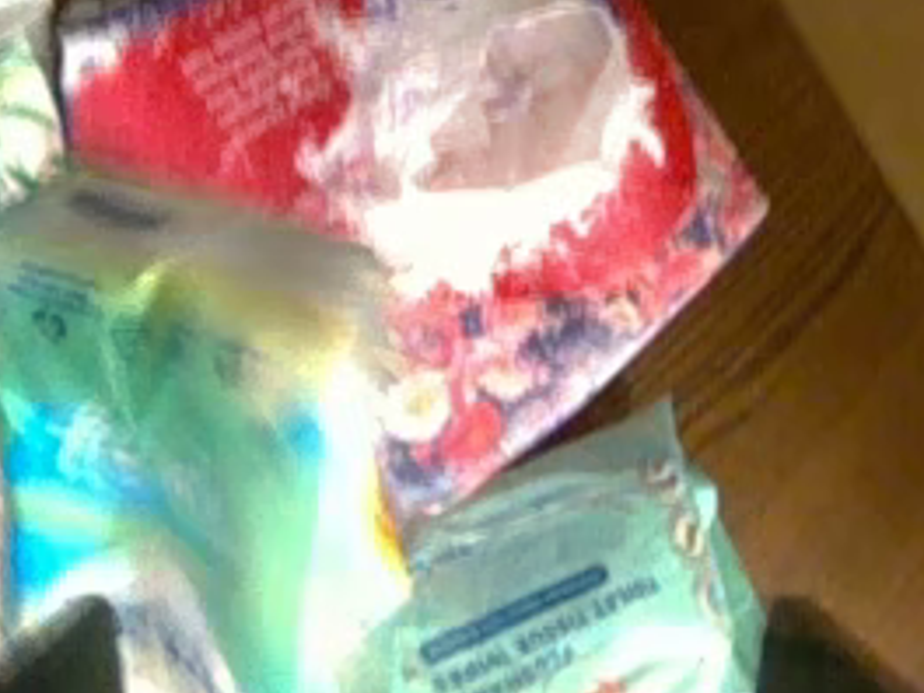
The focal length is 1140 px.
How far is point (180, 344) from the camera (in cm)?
18.0
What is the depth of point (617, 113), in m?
0.263
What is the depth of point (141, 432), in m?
0.185
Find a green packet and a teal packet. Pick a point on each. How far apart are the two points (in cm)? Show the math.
Green packet: at (582, 621), depth ≈ 26.0 cm
Teal packet: at (187, 330), depth ≈ 17.9 cm
Difference across the image ≈ 10.4 cm
Depth difference = 26.0 - 17.9 = 8.1 cm
Straight-line distance = sqrt(difference across the image^2 + depth difference^2) = sqrt(10.4^2 + 8.1^2) = 13.2 cm
